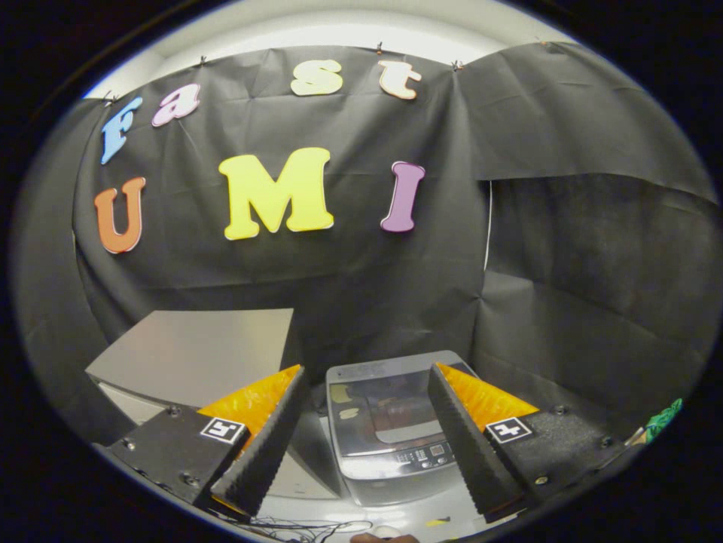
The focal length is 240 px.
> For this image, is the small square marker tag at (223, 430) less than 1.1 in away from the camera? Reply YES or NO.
NO
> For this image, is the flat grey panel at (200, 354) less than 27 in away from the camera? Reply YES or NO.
YES
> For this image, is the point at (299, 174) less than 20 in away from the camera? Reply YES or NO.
NO
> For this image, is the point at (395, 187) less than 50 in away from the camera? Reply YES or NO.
YES
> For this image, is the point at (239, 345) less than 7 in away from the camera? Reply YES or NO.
NO
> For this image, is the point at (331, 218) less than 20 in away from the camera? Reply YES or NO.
NO
